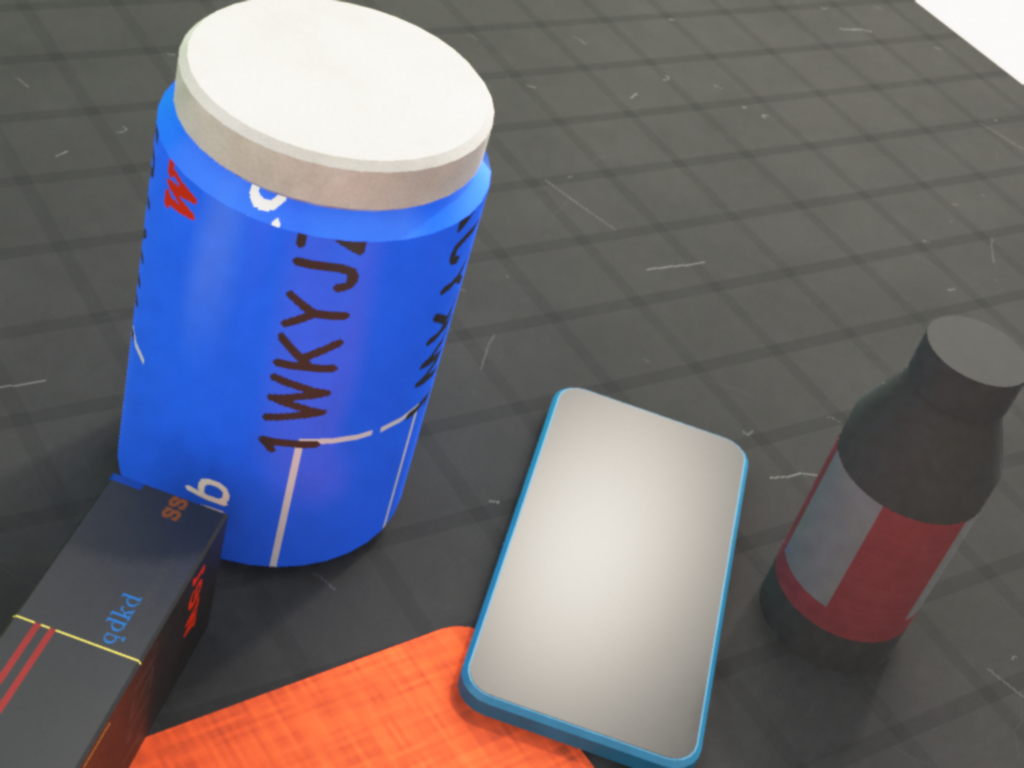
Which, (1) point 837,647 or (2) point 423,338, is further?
(1) point 837,647

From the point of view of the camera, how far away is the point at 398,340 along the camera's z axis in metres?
0.406

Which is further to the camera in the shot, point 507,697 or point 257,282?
point 507,697

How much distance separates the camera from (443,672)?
17.41 inches

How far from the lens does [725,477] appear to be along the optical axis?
0.524 meters

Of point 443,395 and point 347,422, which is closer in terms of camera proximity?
point 347,422

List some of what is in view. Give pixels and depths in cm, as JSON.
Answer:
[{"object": "jar", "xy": [300, 269], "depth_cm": 38.0}, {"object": "bottle", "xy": [894, 498], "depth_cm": 43.7}]

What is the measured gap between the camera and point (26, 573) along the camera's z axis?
1.420ft

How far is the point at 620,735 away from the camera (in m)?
0.430

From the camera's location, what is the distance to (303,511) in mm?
436

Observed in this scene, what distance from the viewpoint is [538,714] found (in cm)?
42.9

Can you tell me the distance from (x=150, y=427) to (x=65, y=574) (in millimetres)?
66

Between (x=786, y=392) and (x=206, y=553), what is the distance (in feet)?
0.871

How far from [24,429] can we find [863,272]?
1.176ft

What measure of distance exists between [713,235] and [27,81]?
28.6 centimetres

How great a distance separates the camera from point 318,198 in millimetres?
370

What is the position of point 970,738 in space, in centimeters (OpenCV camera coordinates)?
(14.0, 10.8, 47.4)

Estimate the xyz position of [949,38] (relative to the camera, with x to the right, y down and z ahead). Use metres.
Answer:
(0.246, -0.194, 0.873)
